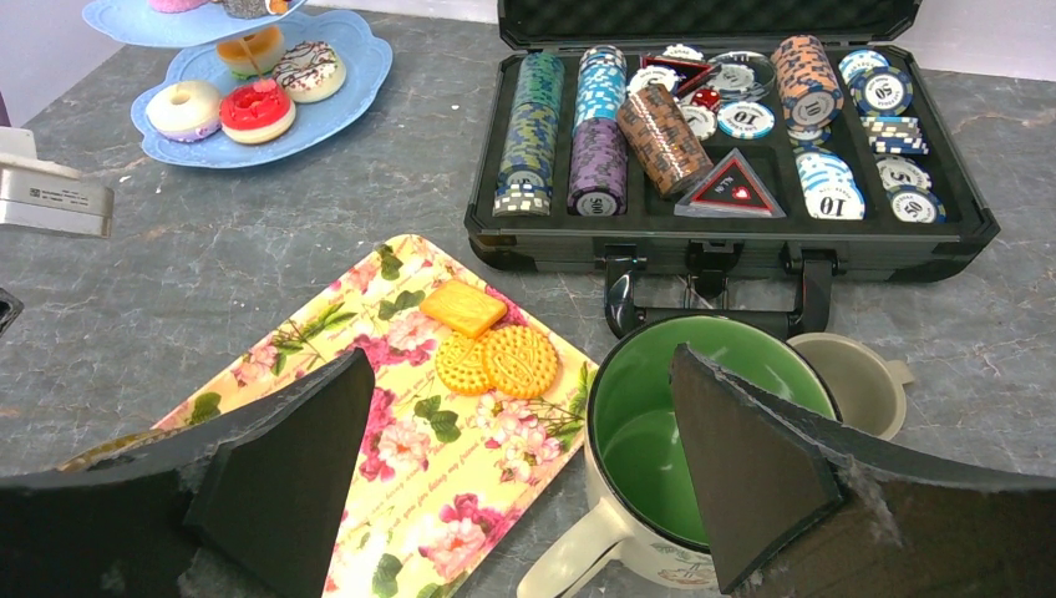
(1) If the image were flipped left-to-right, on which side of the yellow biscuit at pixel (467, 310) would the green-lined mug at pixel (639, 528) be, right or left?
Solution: left
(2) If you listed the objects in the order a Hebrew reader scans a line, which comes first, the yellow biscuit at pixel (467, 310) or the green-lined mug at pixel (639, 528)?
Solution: the green-lined mug
